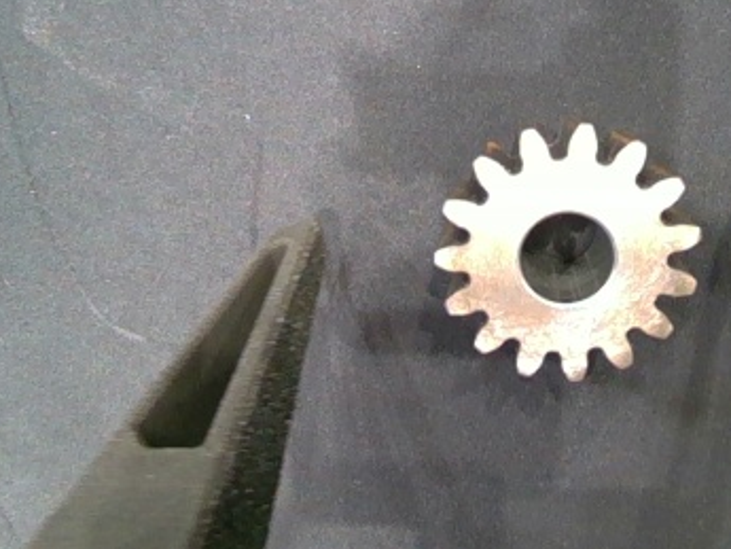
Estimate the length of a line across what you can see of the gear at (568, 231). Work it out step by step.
Physical size ≈ 3.9 cm
Endpoints: (558, 355), (578, 127)
Apparent size = √((578 − 558)² + (355 − 127)²) = 229 px
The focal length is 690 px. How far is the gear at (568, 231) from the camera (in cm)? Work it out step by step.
Depth = focal length × physical size ÷ apparent size = 690 × 3.9 ÷ 229 = 11.8 cm
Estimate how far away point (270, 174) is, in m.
0.13
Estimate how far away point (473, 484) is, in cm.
14.9
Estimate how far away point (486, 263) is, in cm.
11.6
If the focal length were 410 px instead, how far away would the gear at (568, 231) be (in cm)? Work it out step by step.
Depth = focal length × physical size ÷ apparent size = 410 × 3.9 ÷ 229 = 7.0 cm
